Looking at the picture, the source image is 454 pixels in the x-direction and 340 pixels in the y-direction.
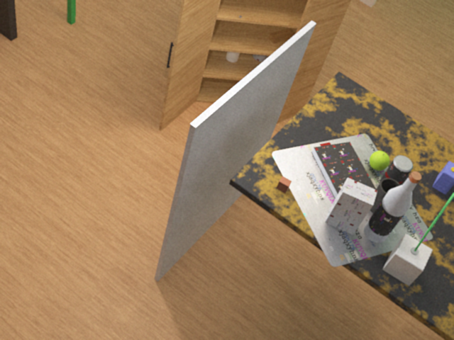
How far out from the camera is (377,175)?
2145 millimetres

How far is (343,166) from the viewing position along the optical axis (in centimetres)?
210.1

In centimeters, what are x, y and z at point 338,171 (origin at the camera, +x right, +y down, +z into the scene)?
(36.5, 0.4, 208.5)

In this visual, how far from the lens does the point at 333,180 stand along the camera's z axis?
2057mm

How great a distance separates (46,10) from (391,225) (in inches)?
100.46

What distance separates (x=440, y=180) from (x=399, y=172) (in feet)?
0.641

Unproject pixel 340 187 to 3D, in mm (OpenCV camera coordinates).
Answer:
(367, 56, 2045)

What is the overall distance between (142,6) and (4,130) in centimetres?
123.6

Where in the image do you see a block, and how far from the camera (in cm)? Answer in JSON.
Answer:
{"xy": [284, 184], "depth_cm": 199.2}

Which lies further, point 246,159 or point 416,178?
point 246,159

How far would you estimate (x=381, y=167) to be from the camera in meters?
2.120

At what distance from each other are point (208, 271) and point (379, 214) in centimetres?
112.0

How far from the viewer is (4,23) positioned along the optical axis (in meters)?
3.361

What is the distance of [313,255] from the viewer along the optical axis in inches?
117.44

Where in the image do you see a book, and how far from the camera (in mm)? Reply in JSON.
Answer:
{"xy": [340, 166], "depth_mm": 2101}

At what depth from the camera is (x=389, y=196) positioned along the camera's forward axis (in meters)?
1.841

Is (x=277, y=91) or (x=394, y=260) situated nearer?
(x=394, y=260)

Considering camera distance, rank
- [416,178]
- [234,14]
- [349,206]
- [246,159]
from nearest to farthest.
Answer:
[416,178]
[349,206]
[246,159]
[234,14]

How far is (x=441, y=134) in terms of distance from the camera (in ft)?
12.034
